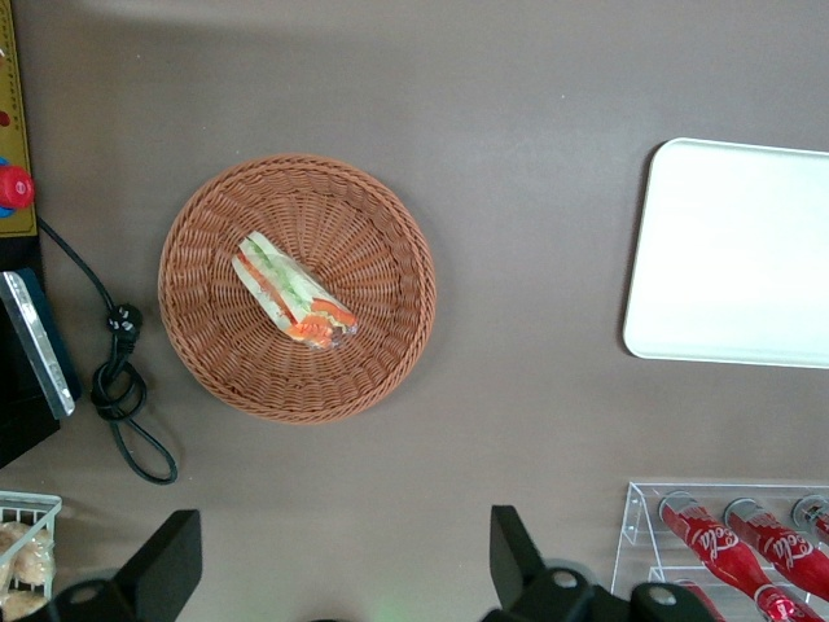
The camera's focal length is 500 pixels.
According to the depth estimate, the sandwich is 48.0 centimetres from the camera.
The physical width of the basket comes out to 29.1 centimetres.
